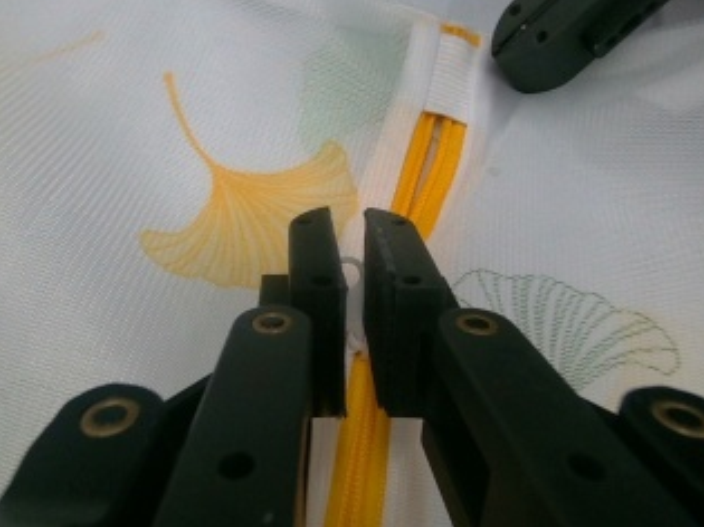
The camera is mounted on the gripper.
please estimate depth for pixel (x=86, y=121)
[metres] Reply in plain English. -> The depth of pixel (x=86, y=121) is 0.111 m.
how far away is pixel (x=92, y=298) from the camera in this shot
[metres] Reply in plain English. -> Relative to the camera, pixel (x=92, y=298) sits at a depth of 0.100 m.
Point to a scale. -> I can't spot any scale.
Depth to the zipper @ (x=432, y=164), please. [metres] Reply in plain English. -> Along the camera's viewing axis, the zipper @ (x=432, y=164) is 0.126 m out.
